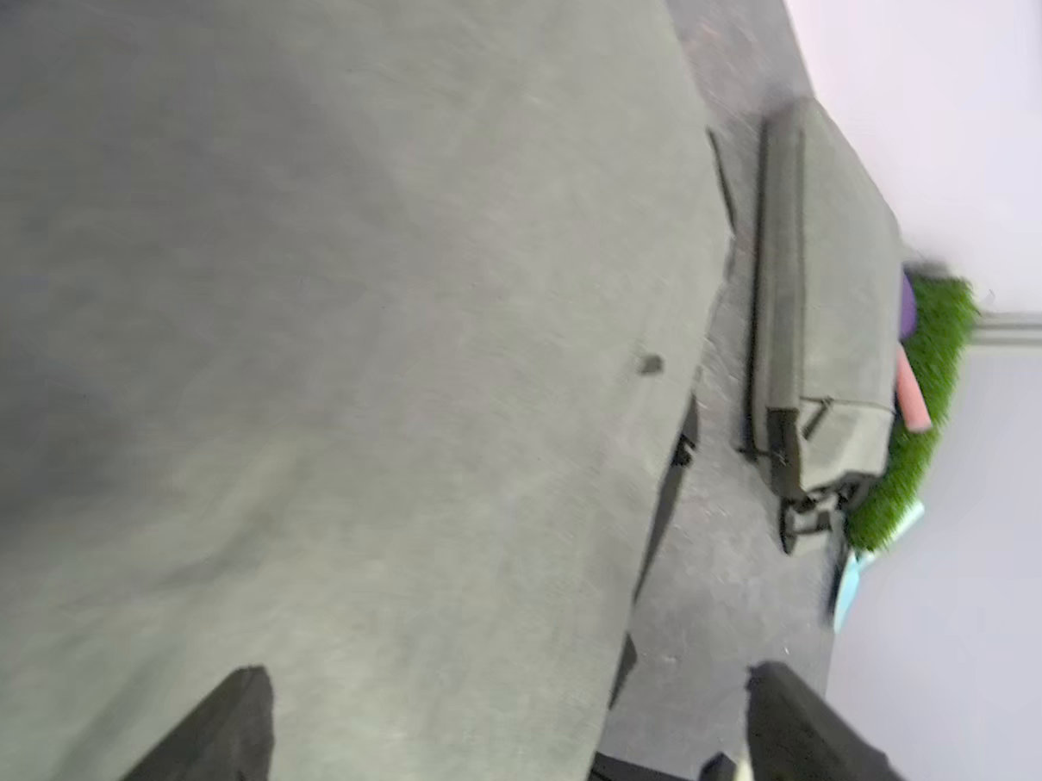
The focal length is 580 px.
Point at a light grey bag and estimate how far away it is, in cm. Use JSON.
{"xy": [831, 247], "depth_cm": 45.3}
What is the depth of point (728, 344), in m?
0.449
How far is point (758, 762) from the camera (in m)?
0.091
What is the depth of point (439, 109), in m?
0.172
